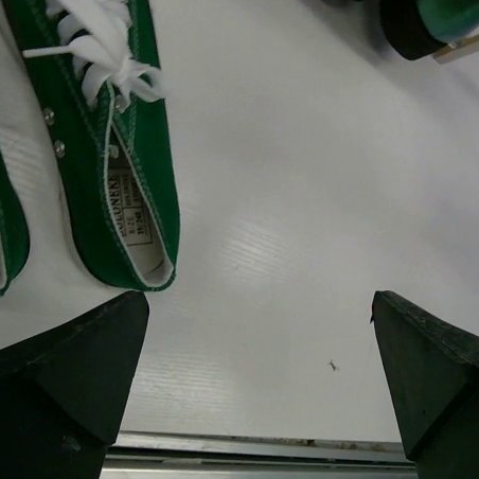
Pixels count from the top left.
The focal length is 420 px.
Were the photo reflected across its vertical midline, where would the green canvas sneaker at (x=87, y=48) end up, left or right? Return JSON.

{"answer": "right"}

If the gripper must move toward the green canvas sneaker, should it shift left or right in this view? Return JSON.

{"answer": "left"}

